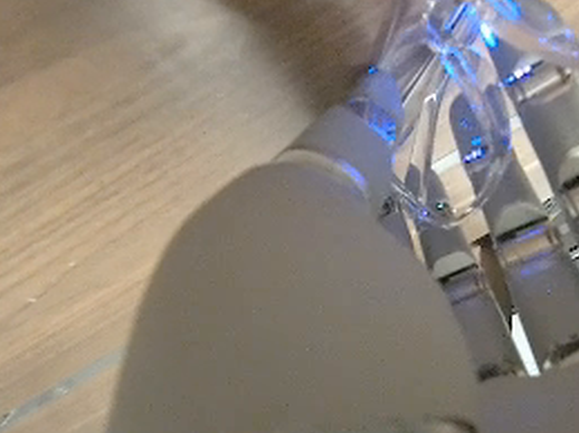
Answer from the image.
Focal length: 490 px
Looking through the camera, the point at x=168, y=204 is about 0.161 m away.
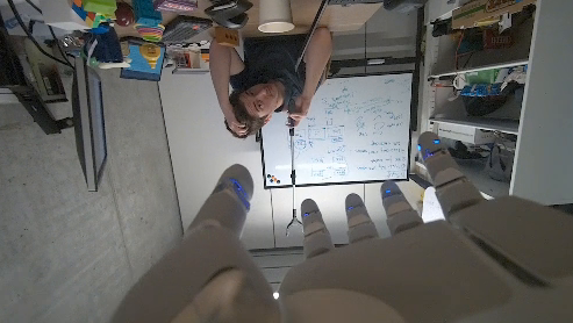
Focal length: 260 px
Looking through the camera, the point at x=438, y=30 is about 1.816 m away.
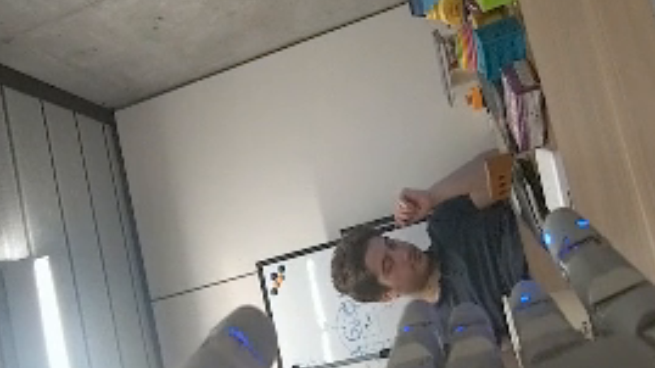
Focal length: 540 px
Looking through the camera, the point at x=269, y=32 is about 2.400 m away.
